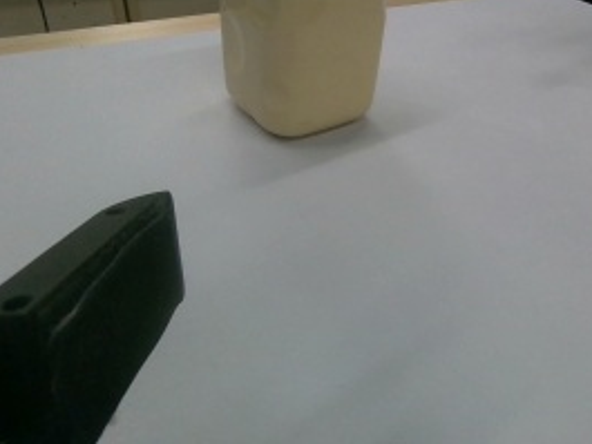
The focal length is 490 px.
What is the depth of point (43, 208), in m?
0.238
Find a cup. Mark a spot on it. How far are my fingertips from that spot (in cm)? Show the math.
Where the fingertips would meet: at (404, 207), depth ≈ 11.4 cm
Cup: at (302, 27), depth ≈ 25.9 cm
Ahead = object depth - fingertip depth = 25.9 - 11.4 = 14.5 cm
Right of the fingertips ≈ -4.2 cm
Down from the fingertips ≈ -8.7 cm
Total distance = sqrt(ahead^2 + right^2 + down^2) = sqrt(14.5^2 + (-4.2)^2 + (-8.7)^2) = 17.4 cm
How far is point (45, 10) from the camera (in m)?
1.253
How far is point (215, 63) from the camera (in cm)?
38.6
